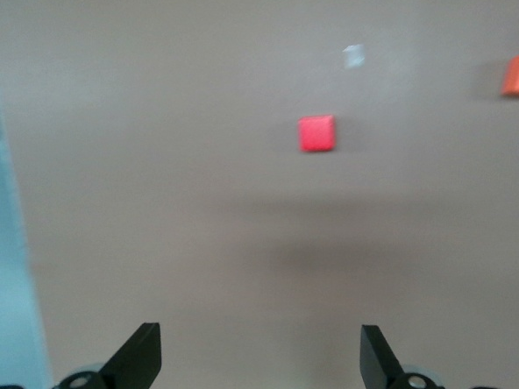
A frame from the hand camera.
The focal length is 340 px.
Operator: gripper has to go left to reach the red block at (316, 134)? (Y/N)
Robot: N
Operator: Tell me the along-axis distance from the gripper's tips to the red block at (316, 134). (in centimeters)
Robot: Around 35.8 centimeters forward.
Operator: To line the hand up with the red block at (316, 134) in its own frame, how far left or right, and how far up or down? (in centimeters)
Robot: Shift 5.9 centimeters right and 13.5 centimeters up.
